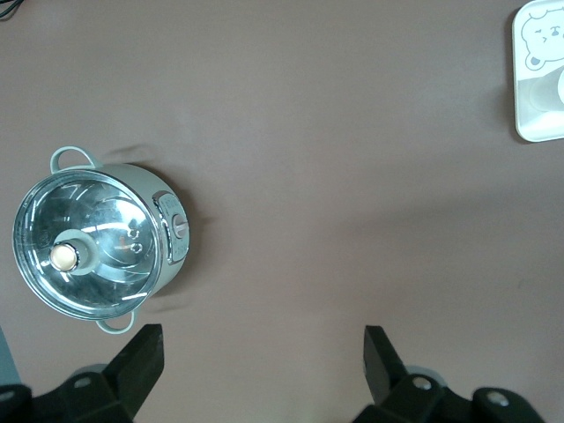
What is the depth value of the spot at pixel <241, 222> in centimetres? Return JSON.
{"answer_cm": 64.3}
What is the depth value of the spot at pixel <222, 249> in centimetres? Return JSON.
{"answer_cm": 65.5}
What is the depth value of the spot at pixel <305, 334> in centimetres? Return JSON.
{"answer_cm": 67.4}
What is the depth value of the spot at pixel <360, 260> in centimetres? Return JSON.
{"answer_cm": 64.0}
